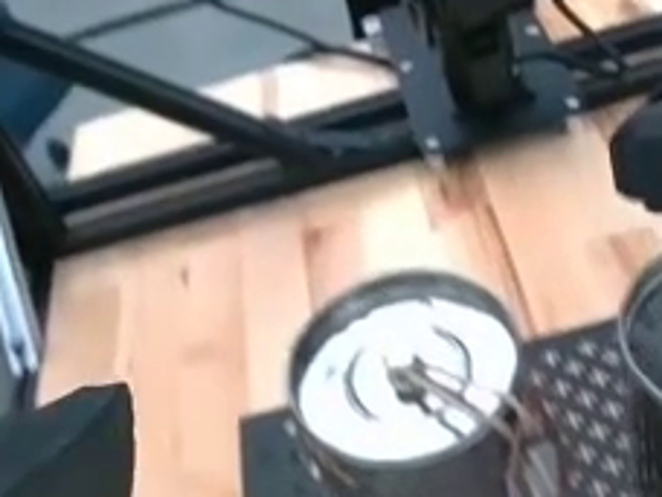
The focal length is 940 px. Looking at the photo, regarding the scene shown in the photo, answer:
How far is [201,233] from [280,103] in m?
0.164

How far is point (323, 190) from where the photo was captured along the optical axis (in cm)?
72.7

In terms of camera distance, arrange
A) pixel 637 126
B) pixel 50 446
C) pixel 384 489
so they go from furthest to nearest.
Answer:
pixel 384 489 > pixel 637 126 > pixel 50 446

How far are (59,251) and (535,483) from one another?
1.789 ft

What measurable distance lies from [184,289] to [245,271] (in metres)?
0.046

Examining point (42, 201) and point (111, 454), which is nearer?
point (111, 454)

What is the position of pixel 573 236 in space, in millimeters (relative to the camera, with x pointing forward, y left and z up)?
(624, -163, 8)

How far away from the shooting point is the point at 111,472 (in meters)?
0.097

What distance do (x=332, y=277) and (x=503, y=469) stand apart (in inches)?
15.21

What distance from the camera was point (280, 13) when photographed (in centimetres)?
260.7

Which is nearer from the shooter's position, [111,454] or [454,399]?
[111,454]

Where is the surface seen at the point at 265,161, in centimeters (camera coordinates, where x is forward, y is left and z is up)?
(74.7, 5.1, 6.8)

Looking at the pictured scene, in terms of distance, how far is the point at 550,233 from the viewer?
63.2cm

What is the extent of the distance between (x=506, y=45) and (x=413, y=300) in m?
0.421

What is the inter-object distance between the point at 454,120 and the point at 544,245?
0.135 meters

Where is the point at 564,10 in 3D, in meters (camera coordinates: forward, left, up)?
(0.780, -0.196, 0.199)

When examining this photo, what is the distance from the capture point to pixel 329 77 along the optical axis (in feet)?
2.748

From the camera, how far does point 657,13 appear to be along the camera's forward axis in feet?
2.469

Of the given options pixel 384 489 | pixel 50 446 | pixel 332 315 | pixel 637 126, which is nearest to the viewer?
pixel 50 446

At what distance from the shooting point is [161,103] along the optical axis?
67.0 cm

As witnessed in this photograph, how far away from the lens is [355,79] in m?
0.822

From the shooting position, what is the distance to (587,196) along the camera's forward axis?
64.7 cm
